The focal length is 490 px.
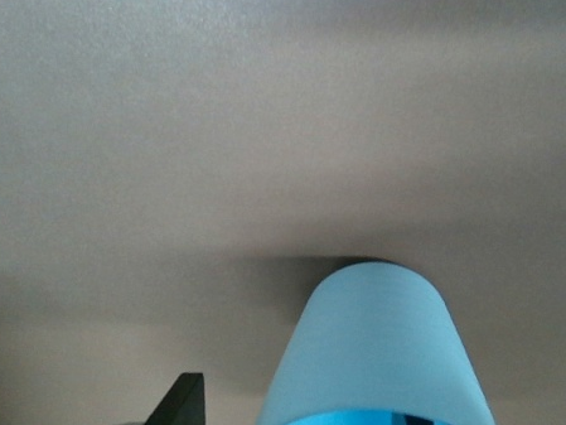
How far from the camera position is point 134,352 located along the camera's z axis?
9.03 inches

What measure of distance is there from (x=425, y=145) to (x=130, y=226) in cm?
11.7

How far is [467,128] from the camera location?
15.8 centimetres

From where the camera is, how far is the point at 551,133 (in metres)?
0.154

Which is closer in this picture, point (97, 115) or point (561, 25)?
point (561, 25)

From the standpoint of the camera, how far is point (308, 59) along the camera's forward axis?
0.517 ft

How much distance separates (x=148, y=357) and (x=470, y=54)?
7.33 inches

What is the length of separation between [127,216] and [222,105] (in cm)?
6.1

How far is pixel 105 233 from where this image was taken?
0.663ft

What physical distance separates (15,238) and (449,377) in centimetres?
18.0

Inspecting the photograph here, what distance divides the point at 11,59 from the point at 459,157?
6.13 inches

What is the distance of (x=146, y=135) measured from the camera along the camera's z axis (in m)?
0.180

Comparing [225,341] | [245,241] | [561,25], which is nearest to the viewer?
[561,25]

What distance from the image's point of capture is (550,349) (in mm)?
191

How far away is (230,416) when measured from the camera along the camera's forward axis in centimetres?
23.9

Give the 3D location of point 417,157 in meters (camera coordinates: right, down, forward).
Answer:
(0.047, -0.019, 0.165)

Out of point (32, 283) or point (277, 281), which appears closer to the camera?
point (277, 281)

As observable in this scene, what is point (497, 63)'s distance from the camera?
0.148 metres

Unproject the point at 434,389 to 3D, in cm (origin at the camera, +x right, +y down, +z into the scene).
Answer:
(3.7, 4.3, 11.6)

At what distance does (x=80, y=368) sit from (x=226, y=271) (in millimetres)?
99

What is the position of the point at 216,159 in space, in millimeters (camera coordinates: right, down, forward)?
(-23, -19, 179)

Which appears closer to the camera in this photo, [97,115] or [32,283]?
[97,115]

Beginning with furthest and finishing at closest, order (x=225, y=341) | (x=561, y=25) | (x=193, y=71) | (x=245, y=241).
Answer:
(x=225, y=341)
(x=245, y=241)
(x=193, y=71)
(x=561, y=25)
